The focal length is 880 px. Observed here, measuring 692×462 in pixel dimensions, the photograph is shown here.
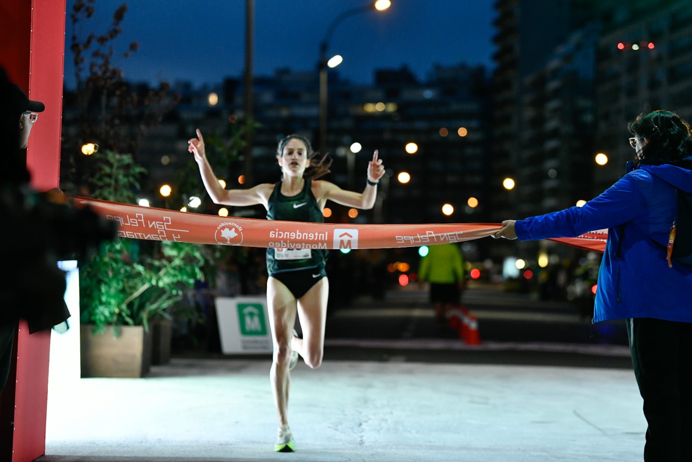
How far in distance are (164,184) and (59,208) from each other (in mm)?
10149

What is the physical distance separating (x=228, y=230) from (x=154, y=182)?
50.6ft

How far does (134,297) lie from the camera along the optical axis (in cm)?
1008

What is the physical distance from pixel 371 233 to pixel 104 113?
858 centimetres

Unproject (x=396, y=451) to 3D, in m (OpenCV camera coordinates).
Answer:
(0.34, 1.50, 6.02)

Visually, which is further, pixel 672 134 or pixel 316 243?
pixel 316 243

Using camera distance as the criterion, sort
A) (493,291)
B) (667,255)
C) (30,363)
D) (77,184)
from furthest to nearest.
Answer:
(493,291)
(77,184)
(30,363)
(667,255)

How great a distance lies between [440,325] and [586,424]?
12.4 metres

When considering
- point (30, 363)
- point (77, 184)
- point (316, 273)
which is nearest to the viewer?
point (30, 363)

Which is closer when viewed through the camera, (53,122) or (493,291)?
(53,122)

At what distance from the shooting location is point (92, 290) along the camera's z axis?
9.88m

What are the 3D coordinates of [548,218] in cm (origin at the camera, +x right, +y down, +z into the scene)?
(111, -7, 483)

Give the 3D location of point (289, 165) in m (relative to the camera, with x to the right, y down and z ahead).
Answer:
(-0.41, -0.48, 6.41)

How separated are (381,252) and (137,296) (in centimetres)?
5818

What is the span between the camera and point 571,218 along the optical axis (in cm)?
468

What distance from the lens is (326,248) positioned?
625 cm

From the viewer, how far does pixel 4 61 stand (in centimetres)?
511

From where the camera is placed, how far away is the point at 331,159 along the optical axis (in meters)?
7.13

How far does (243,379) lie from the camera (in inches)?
403

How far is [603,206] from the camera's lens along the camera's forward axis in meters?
4.49

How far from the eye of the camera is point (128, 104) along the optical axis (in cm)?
1366

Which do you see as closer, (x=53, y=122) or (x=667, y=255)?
(x=667, y=255)

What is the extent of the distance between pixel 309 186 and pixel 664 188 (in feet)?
9.22
